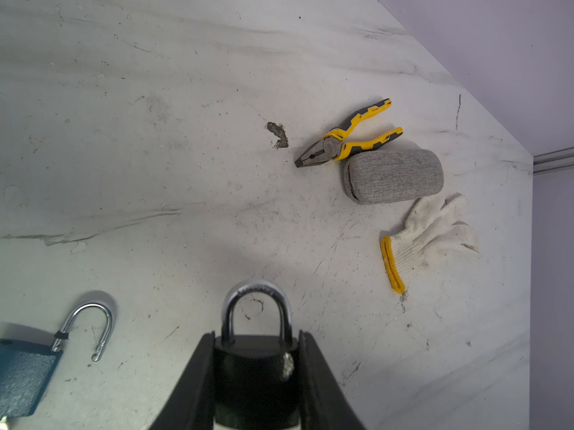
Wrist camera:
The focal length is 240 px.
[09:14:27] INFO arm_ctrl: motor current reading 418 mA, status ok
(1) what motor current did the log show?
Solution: 418 mA
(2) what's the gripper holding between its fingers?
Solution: a dark padlock
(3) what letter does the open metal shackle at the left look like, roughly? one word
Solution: hook-like
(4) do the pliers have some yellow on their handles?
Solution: yes, the handles are yellow and black.
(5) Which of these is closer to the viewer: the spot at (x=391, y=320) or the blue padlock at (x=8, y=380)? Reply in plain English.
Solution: That would be the blue padlock at (x=8, y=380).
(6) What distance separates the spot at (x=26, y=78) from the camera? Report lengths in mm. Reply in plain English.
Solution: About 156 mm from the camera.
